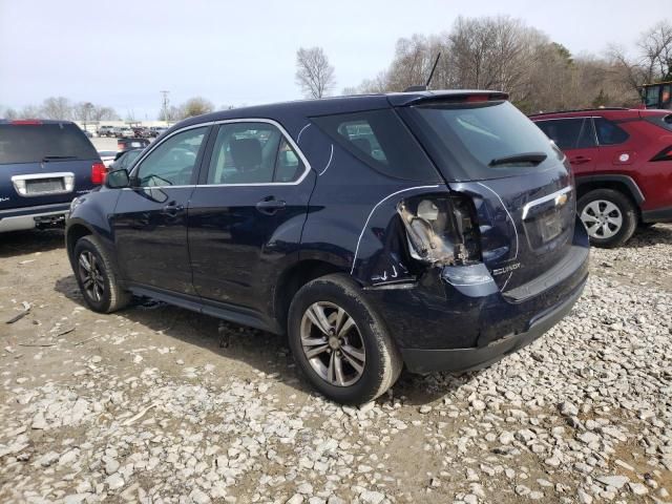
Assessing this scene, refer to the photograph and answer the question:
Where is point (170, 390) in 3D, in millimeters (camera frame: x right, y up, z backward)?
(-1092, -912, -3445)

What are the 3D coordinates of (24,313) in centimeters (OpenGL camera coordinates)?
(-306, -60, -512)

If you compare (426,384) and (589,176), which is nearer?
(426,384)

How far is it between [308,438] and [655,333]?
2728 millimetres

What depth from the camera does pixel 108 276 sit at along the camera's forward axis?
4.75 metres

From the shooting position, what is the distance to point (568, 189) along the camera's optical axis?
3332 mm

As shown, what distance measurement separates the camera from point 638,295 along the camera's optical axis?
466 cm

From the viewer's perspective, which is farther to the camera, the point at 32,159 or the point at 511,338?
the point at 32,159

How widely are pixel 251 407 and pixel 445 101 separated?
215 cm

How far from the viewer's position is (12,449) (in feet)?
9.44

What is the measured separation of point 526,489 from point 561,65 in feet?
213

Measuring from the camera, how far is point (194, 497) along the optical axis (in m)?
2.44

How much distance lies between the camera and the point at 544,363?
11.4 feet

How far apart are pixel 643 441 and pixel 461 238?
1.39m

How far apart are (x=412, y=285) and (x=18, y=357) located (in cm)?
328

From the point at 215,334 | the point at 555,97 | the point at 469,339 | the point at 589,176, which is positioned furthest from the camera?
the point at 555,97

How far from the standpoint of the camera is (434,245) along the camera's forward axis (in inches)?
103

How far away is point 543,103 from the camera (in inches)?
1975

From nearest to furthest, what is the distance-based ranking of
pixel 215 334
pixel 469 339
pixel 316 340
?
pixel 469 339 → pixel 316 340 → pixel 215 334

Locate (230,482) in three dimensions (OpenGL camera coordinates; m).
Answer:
(-0.51, -1.12, -2.54)

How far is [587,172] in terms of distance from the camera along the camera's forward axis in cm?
668

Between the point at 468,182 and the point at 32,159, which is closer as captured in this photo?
the point at 468,182

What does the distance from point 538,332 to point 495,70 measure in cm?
5087
